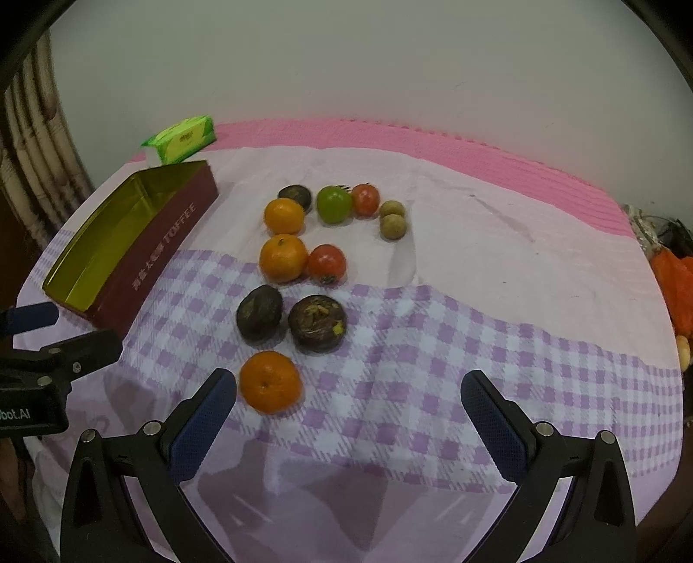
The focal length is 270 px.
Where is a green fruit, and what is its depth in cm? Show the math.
Position in the image: (333, 202)
Endpoints: (316, 205), (351, 205)
Span in pixels = 351 - 316 = 35 px
Real span: about 3.4 cm
Distance = focal length * real span / span in pixels = 270 * 3.4 / 35 = 26.2 cm
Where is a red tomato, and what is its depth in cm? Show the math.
Position in the image: (325, 260)
Endpoints: (326, 244), (326, 284)
Span in pixels = 284 - 244 = 40 px
Real span: about 3.1 cm
Distance = focal length * real span / span in pixels = 270 * 3.1 / 40 = 20.9 cm
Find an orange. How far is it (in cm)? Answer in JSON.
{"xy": [270, 386], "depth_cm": 14.0}
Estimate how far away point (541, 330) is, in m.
0.186
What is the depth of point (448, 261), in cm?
22.6
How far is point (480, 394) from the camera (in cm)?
8.3
